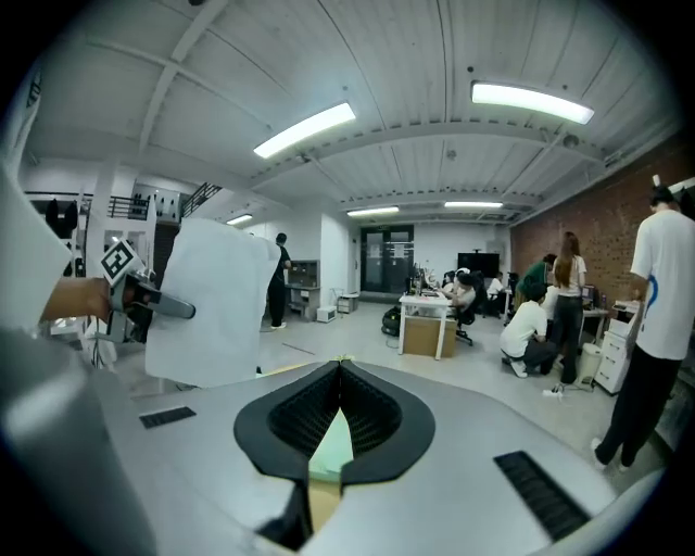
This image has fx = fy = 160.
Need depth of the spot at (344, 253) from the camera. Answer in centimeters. About 454.7 cm
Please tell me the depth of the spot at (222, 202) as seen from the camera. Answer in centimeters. About 354.8 cm
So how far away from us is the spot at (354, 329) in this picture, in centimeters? About 297.8 cm
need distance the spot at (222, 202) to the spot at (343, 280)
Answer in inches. About 156.6 in
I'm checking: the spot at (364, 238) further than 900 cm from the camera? No
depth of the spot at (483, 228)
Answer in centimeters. About 383.2 cm
